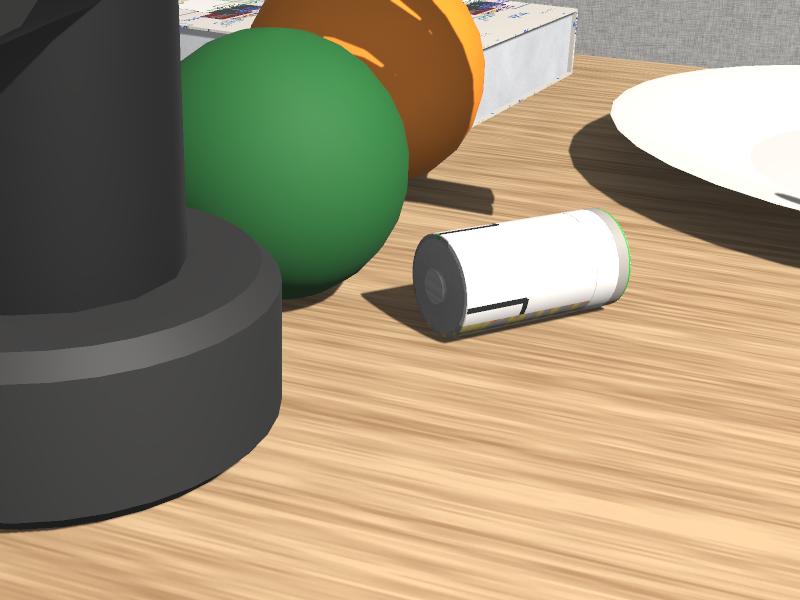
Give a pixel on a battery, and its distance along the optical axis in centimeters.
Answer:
[519,271], 28.3 centimeters

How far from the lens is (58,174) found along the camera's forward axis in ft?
0.661

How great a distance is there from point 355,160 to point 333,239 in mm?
19

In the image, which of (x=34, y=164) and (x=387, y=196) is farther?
(x=387, y=196)

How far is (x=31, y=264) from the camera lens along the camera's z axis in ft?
0.678

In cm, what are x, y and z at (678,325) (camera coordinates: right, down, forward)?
(7.2, 0.7, 30.4)

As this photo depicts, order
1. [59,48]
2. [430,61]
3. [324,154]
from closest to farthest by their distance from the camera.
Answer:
1. [59,48]
2. [324,154]
3. [430,61]

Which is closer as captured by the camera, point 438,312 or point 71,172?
point 71,172

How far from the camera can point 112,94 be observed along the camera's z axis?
7.96 inches

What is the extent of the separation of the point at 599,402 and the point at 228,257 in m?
0.089

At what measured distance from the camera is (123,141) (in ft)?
0.677

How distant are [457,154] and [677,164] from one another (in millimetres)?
96

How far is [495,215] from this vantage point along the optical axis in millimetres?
379

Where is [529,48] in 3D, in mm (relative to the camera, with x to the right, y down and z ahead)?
(58, -113, 528)

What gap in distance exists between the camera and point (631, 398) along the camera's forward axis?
0.265 metres

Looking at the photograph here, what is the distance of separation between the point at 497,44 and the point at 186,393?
0.318 m

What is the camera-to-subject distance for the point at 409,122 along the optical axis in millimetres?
365

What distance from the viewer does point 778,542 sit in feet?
0.705
